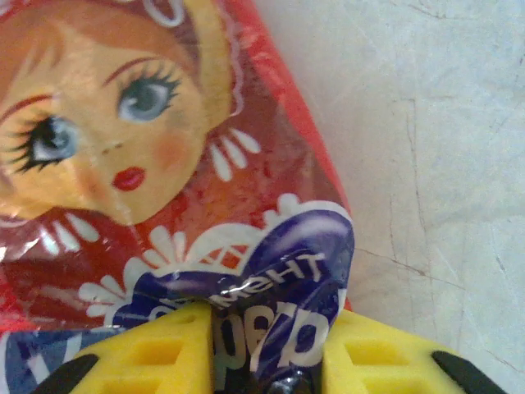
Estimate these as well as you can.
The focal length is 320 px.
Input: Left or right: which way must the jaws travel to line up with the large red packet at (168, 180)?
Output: Left.
